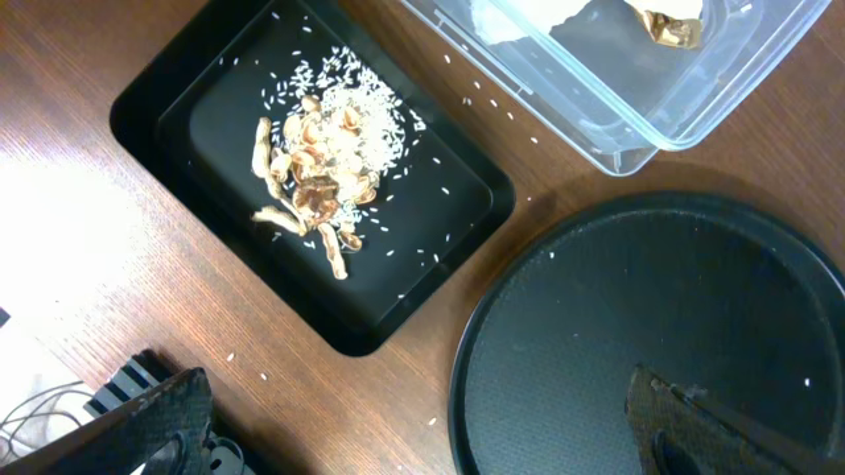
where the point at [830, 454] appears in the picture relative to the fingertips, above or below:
below
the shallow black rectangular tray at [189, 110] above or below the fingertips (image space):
above
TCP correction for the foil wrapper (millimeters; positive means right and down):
[+194, -70]
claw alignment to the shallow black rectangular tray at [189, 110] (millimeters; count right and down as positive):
[-196, -12]
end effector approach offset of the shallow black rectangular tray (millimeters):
295
